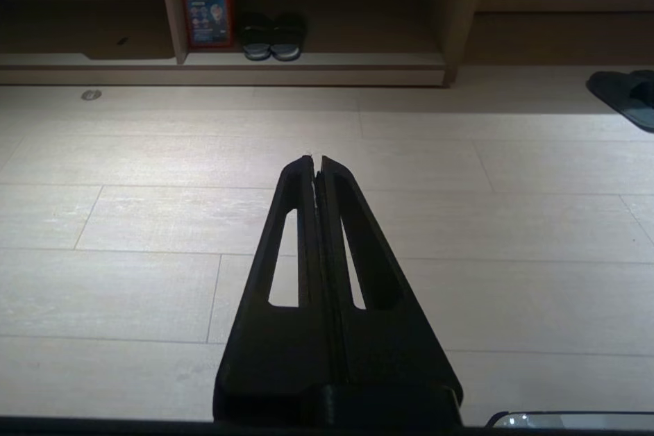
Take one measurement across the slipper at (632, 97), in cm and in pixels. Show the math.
True span ≈ 11.6 cm
Endpoints: (621, 114), (646, 79)
Apparent span = √((646 − 621)² + (114 − 79)²) = 43 px
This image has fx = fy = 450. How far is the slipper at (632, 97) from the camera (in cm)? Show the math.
Distance from the camera = focal length × true span ÷ apparent span = 450 × 11.6 ÷ 43 = 121.4 cm
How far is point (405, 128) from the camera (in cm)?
123.6
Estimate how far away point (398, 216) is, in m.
1.006
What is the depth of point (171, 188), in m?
1.080
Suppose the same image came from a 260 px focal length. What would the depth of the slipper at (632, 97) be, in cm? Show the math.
Distance from the camera = focal length × true span ÷ apparent span = 260 × 11.6 ÷ 43 = 70.1 cm
